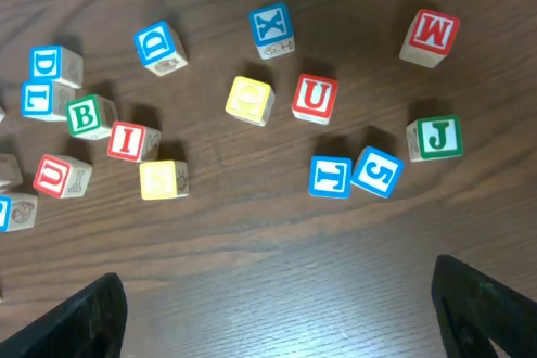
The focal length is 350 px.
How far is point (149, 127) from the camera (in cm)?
29.4
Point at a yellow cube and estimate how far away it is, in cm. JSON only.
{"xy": [251, 99], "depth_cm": 27.7}
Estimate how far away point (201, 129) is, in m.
0.313
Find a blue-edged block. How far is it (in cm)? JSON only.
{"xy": [330, 168], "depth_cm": 26.6}
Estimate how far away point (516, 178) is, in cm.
27.6
